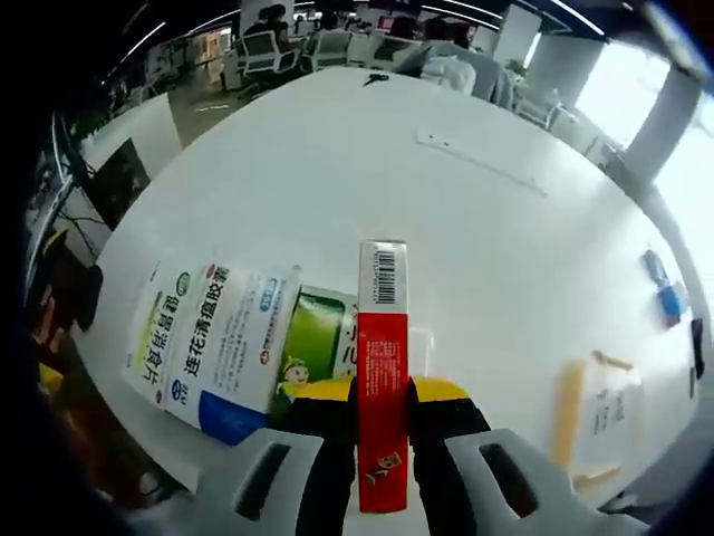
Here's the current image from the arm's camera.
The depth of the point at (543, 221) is 0.337 m.
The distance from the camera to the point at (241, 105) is 2.107 m.
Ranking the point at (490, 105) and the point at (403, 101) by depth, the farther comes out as the point at (490, 105).
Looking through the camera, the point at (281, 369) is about 0.124 m away.
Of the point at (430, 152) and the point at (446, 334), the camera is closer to the point at (446, 334).
